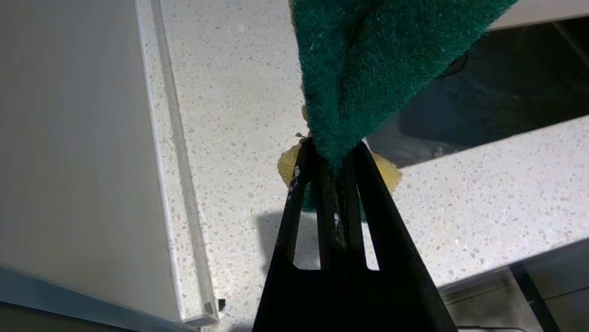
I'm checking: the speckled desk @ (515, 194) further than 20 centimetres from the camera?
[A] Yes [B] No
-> A
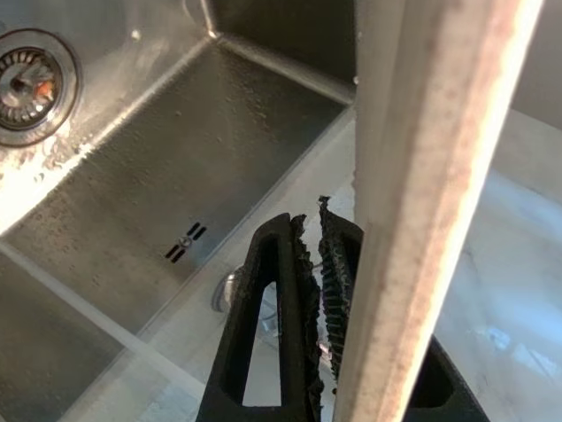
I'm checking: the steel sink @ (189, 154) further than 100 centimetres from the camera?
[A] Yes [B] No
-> B
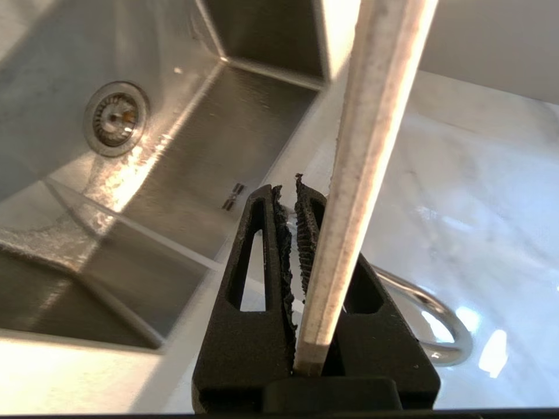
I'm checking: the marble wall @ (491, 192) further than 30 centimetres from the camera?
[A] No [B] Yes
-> B
